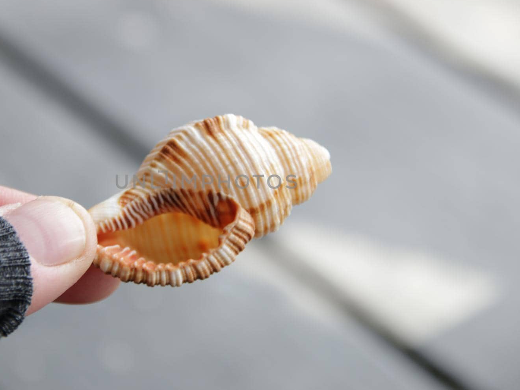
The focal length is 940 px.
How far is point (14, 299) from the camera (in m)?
0.17
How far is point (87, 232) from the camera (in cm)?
17.2
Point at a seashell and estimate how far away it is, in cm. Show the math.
Location: (204, 199)
Opposite edges: (94, 260), (312, 141)
Span in the image = √((312 − 94)² + (260 − 141)²) = 248 px
Real span ≈ 4.7 cm
Depth = focal length × real span ÷ span in the image = 940 × 4.7 ÷ 248 = 17.8 cm
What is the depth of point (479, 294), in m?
0.26
